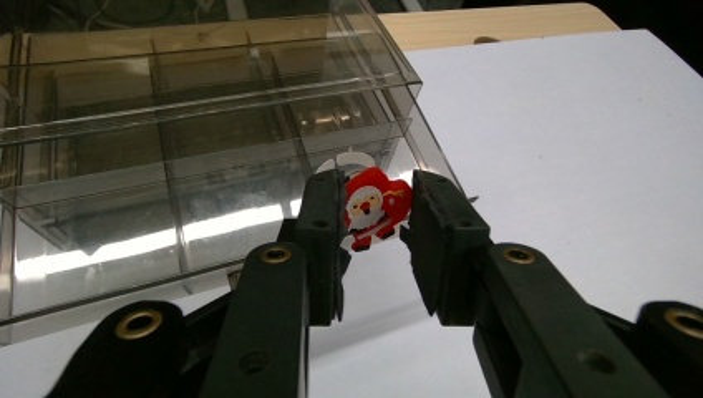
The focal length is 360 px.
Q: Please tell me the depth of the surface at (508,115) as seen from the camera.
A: 0.369 meters
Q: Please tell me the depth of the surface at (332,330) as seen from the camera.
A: 0.236 meters
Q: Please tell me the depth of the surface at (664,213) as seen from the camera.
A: 0.338 meters
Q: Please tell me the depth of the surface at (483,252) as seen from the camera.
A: 0.079 meters
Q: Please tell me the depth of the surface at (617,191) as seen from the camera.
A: 0.342 meters
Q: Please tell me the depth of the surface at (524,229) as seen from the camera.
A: 0.302 meters
